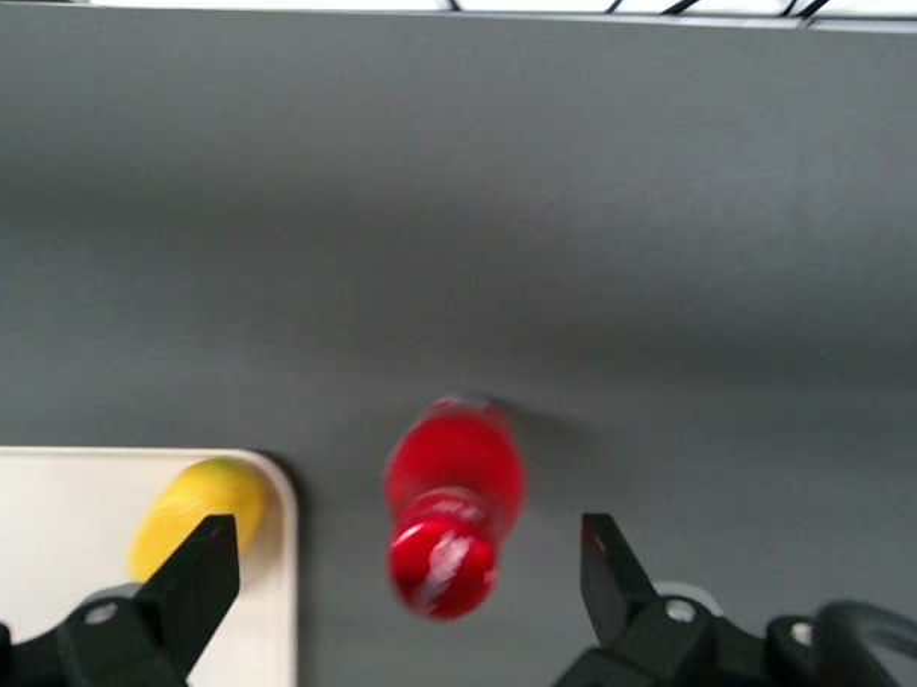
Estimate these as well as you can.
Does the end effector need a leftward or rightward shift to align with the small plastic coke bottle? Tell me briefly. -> From what I can see, right.
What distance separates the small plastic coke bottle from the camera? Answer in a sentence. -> It's about 18.9 cm away.
